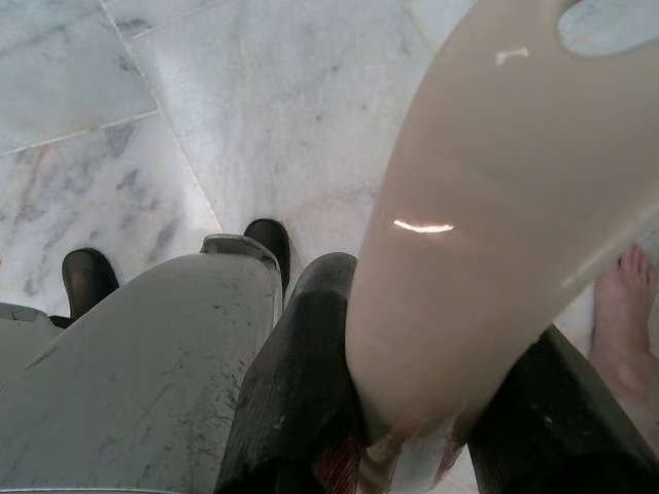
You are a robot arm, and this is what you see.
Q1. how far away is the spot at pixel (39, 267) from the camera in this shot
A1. Its depth is about 66 centimetres.

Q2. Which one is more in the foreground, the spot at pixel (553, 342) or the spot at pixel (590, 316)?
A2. Pretty sure it's the spot at pixel (553, 342).

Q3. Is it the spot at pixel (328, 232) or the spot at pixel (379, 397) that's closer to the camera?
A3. the spot at pixel (379, 397)

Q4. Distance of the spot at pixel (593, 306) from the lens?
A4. Approximately 64 centimetres.

